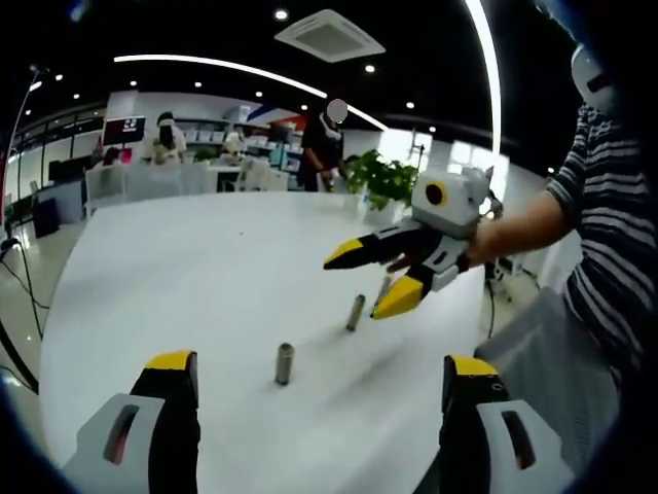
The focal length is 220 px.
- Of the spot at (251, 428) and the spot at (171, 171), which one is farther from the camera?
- the spot at (171, 171)
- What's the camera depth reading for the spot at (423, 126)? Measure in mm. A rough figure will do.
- 3964 mm
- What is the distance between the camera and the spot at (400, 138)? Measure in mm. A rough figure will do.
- 4478 mm
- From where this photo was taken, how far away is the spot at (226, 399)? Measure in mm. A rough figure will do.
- 164 mm
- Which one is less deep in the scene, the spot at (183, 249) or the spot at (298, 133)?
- the spot at (183, 249)
